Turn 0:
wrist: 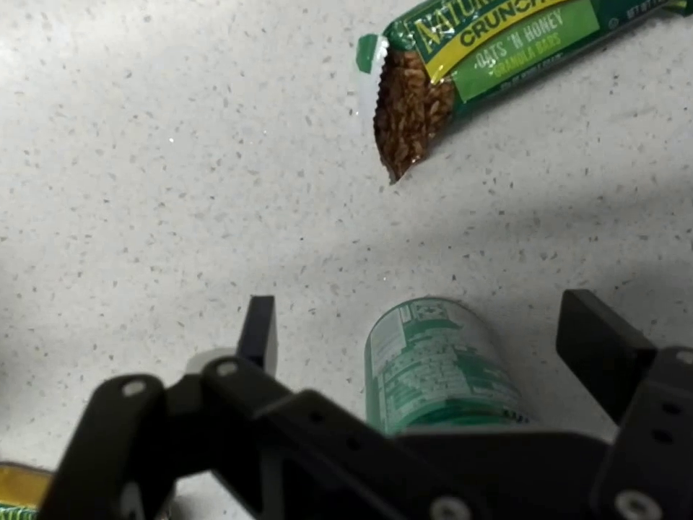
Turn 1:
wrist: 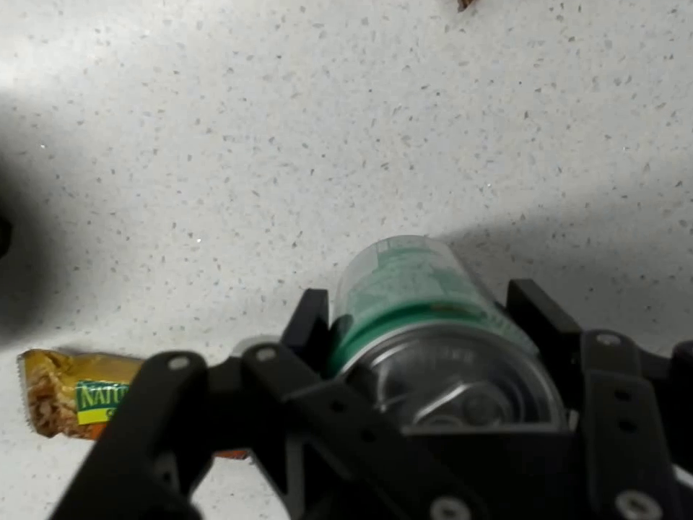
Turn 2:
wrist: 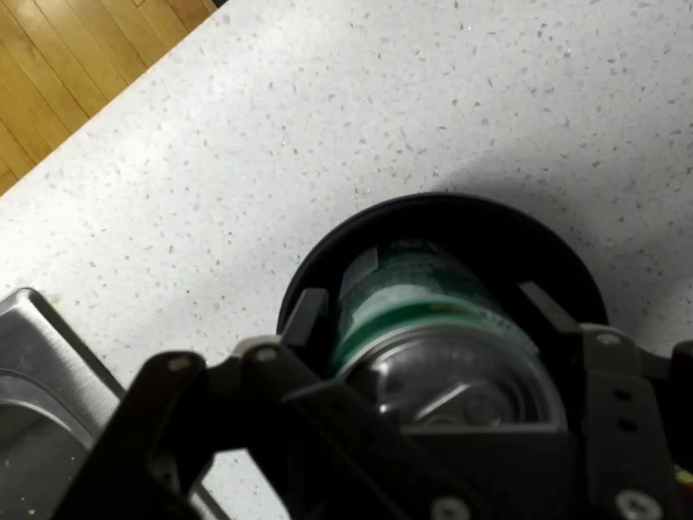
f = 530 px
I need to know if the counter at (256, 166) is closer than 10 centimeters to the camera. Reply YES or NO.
NO

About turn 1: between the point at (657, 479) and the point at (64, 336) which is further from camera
the point at (64, 336)

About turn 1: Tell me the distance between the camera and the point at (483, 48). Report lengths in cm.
22.6 centimeters

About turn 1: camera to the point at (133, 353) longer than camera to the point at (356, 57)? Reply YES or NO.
YES

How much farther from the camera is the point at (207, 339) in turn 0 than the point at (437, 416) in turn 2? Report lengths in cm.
11.8 centimeters

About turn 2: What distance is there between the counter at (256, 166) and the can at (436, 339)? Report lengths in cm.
15.1 centimeters

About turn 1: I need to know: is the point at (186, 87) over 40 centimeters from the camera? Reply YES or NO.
NO

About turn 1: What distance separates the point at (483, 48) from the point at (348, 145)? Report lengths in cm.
6.9 centimeters

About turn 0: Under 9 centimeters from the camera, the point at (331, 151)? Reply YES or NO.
NO

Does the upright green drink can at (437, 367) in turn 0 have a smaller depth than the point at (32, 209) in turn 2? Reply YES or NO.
YES

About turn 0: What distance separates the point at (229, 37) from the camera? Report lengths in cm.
20.8 centimeters

